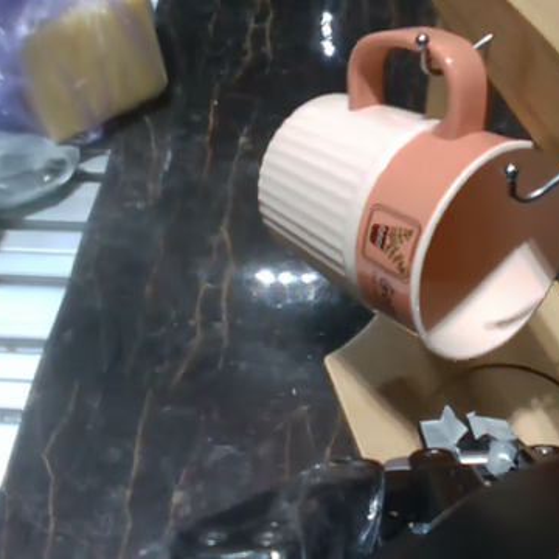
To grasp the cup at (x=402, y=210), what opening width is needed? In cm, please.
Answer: Approx. 8.2 centimeters
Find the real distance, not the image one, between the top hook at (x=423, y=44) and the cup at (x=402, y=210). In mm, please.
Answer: Approx. 55 millimeters
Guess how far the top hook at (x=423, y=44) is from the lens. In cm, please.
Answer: Approx. 23.2 centimeters
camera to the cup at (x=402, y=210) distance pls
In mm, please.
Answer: Approx. 235 millimeters
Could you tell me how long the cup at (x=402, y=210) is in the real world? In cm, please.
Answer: Approx. 12.2 centimeters
